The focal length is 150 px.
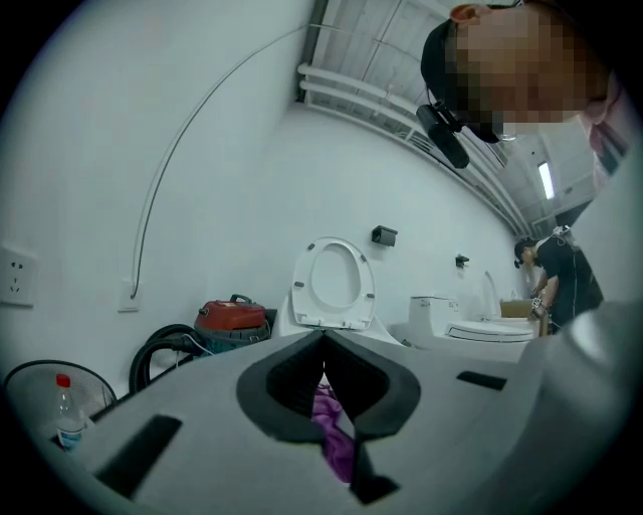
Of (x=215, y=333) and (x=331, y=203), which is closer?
(x=215, y=333)

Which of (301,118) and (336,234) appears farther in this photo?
(301,118)

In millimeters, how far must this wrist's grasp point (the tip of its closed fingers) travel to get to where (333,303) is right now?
504

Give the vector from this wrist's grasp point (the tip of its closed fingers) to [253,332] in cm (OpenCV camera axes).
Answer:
(-27.0, 24.0, 41.0)

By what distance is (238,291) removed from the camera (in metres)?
0.85

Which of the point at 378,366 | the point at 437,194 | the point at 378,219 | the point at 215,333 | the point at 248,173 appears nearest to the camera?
the point at 378,366

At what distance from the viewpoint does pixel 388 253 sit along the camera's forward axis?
1.16 metres

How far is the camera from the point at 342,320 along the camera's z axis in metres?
0.57

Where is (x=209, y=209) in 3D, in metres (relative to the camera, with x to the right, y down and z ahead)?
(-0.546, -0.227, 0.623)

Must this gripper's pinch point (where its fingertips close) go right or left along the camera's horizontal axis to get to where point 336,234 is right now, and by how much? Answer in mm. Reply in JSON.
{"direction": "right", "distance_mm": 95}

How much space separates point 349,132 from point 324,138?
15.05 inches

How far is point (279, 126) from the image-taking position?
4.057 feet

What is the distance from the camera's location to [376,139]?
1521mm

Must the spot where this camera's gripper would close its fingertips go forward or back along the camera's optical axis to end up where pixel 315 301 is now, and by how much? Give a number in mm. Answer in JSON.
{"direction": "forward", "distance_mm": 462}

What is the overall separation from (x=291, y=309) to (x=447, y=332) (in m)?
0.81

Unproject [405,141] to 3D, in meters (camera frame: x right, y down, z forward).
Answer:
(1.099, -1.517, 1.565)

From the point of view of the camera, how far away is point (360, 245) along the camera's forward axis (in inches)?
43.95

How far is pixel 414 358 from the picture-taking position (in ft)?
0.21

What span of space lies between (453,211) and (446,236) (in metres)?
0.51

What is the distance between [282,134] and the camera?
3.985 ft

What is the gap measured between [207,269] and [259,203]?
56.3 centimetres

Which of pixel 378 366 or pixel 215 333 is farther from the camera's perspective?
pixel 215 333

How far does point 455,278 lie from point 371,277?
4.479ft

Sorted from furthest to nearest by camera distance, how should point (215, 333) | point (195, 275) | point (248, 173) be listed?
point (248, 173), point (195, 275), point (215, 333)

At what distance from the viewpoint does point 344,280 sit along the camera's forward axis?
2.231 feet

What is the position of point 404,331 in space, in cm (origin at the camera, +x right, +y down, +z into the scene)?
(56.6, 51.6, 90.5)

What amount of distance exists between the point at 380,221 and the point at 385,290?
563 millimetres
